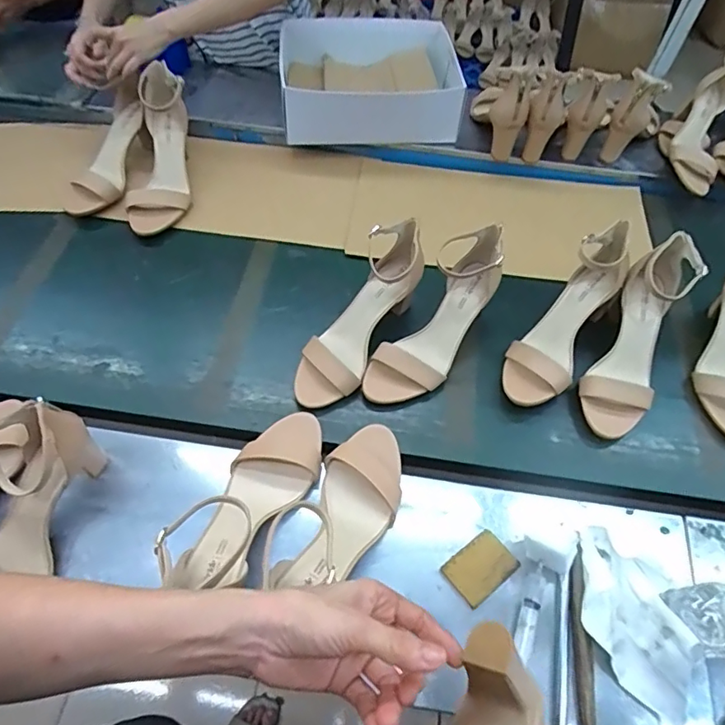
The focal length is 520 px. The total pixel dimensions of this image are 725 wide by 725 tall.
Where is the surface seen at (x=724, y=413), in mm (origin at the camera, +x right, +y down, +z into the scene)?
(508, 72, 733)

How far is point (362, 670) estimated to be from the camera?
34.7 centimetres

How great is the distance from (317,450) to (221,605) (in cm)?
29.7

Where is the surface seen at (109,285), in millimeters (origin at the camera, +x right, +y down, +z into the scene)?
(-404, -123, 836)

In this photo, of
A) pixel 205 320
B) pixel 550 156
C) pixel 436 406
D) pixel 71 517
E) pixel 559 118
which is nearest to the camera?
pixel 71 517

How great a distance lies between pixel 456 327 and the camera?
2.472 ft

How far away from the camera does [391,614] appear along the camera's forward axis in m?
0.357

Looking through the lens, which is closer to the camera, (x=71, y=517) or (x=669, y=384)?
(x=71, y=517)

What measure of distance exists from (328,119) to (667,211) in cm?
65.9

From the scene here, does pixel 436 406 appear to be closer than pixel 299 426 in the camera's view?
No

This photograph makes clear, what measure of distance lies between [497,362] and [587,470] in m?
0.193

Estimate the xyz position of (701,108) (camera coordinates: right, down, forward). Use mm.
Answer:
(635, -476, 979)

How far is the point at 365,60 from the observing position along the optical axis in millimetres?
1175

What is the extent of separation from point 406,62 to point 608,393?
900 mm

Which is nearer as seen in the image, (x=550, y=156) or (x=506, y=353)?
(x=506, y=353)

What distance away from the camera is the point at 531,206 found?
988mm

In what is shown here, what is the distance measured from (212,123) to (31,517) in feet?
2.620

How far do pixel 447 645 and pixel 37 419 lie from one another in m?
0.411

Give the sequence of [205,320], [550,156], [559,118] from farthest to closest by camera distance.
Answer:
[550,156]
[559,118]
[205,320]

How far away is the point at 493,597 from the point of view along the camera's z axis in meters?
0.562

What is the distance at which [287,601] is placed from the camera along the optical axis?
0.323m

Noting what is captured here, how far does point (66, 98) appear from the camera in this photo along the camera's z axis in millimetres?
1055

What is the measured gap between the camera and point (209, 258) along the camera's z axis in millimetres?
883
